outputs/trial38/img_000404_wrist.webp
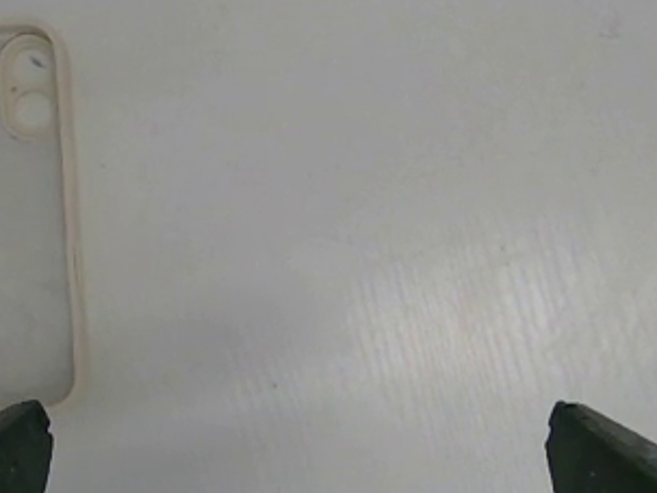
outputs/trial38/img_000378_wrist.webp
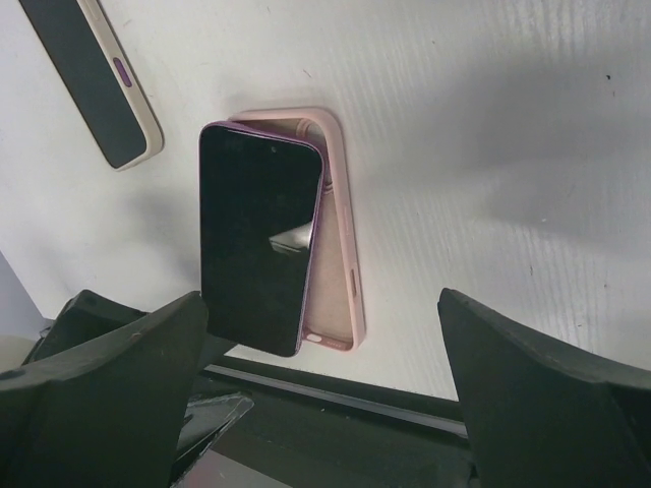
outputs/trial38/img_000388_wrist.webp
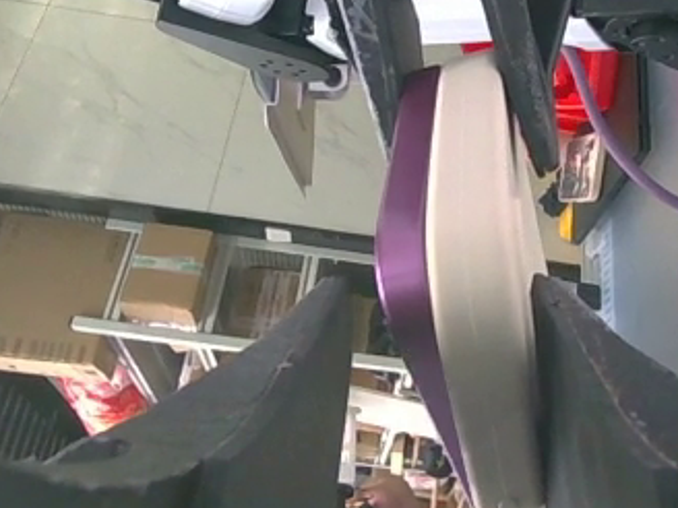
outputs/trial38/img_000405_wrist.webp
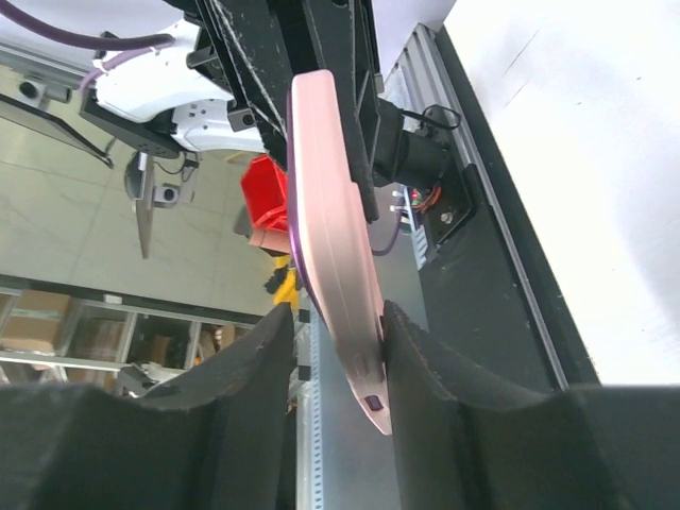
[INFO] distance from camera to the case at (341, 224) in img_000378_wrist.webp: 21.6 cm
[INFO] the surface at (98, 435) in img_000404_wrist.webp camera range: 31.5 cm
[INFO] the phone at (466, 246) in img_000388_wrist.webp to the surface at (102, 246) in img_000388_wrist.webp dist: 299.0 cm
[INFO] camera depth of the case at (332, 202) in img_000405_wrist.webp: 10.7 cm
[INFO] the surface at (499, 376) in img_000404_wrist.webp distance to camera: 32.2 cm
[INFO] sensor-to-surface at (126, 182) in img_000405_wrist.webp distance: 71.4 cm
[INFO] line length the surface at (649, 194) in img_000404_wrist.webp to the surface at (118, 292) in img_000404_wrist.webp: 20.7 cm
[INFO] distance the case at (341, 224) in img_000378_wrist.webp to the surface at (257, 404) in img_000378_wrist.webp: 23.6 cm
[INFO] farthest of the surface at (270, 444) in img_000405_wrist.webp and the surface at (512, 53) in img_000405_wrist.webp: The surface at (512, 53) in img_000405_wrist.webp
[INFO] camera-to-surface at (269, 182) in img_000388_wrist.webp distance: 293.1 cm
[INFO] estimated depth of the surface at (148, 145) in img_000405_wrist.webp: 47.0 cm
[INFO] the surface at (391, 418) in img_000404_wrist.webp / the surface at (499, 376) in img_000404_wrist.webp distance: 4.4 cm
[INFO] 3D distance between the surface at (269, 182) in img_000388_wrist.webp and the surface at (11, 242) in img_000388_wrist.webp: 93.7 cm
